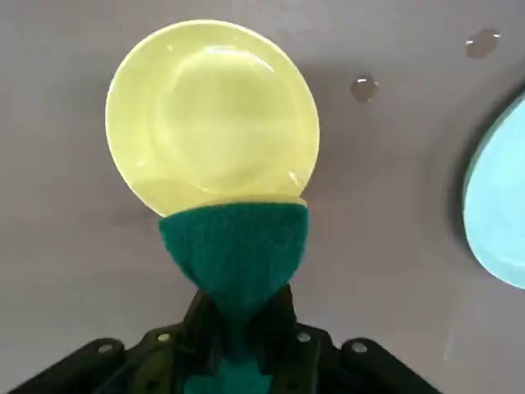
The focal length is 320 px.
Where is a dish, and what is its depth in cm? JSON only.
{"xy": [212, 111], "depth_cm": 20.7}
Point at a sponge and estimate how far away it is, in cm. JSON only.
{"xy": [235, 255], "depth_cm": 12.7}
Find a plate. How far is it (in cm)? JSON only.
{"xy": [499, 206], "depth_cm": 23.4}
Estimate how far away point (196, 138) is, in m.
0.215
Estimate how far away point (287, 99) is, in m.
0.193
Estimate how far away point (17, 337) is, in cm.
31.6
